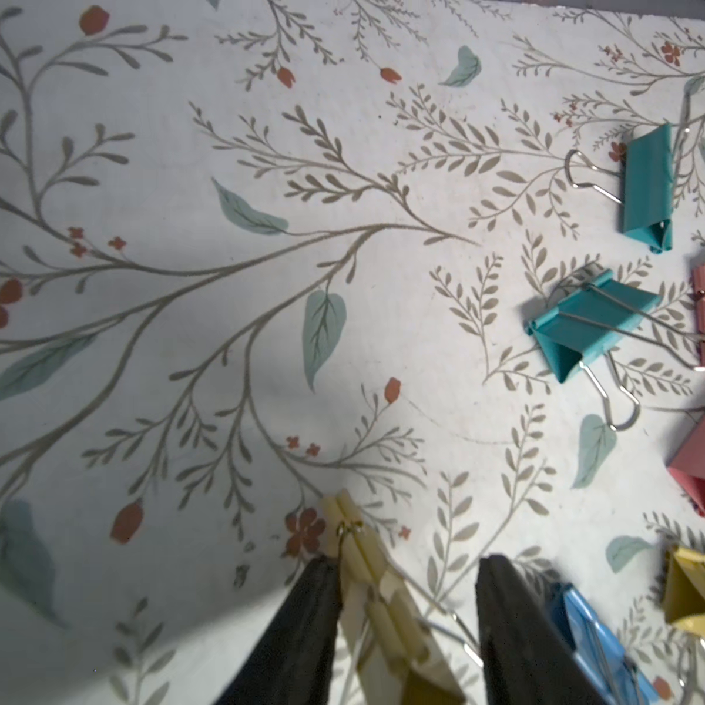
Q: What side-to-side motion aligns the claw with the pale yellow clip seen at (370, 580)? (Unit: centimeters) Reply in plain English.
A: Approximately 0.7 cm to the left.
